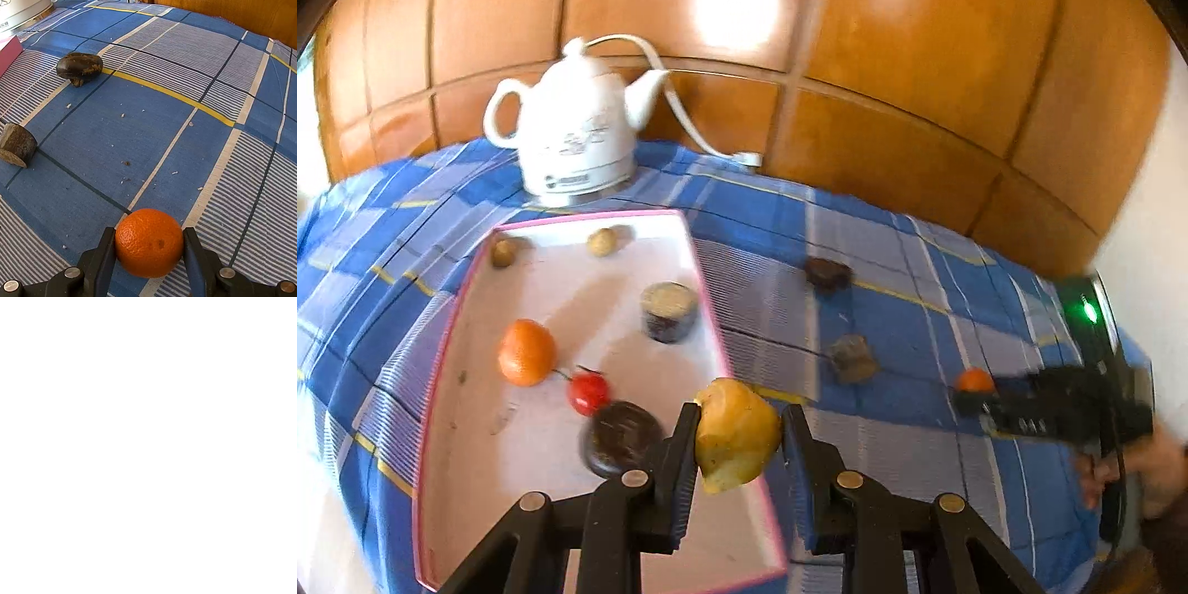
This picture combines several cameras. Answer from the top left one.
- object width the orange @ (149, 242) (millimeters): 36
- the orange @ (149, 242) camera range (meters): 0.10
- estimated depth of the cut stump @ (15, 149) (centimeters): 13
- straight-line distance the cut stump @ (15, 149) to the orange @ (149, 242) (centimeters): 12
